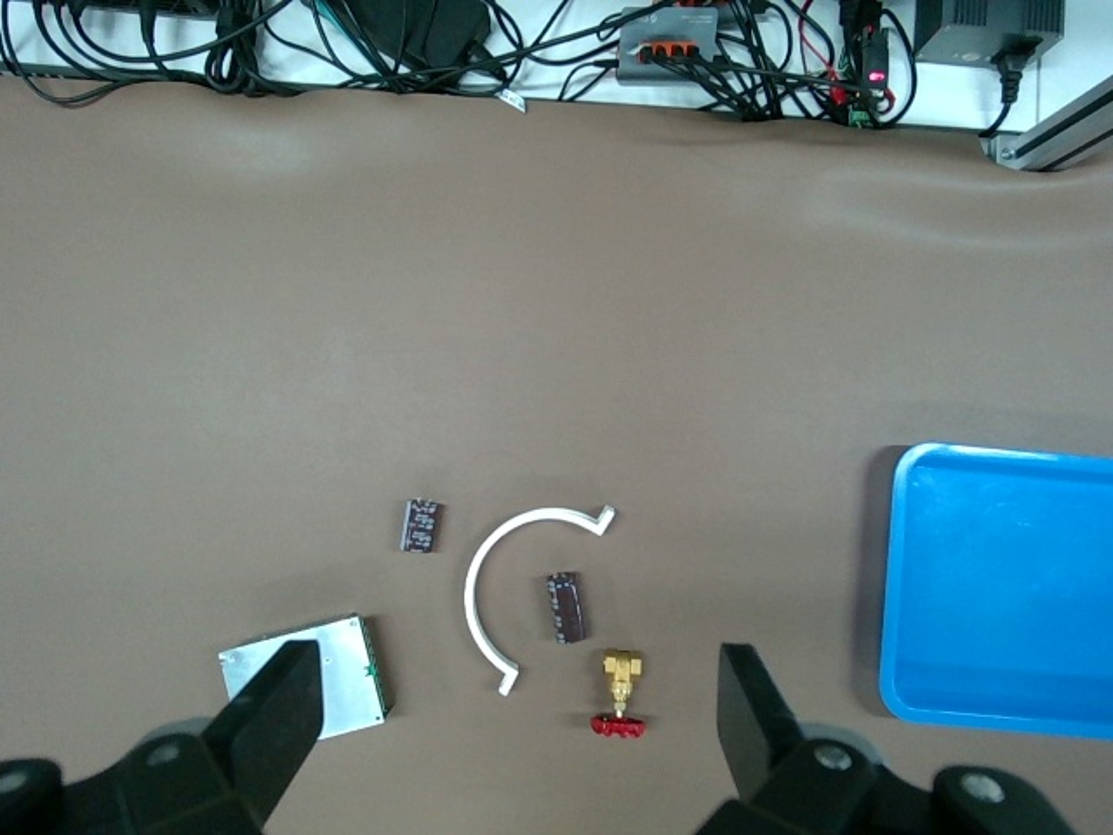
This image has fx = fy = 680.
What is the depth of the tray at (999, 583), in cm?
63.6
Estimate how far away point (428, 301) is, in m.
0.661
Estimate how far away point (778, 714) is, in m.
0.119
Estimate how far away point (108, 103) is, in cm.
66.0
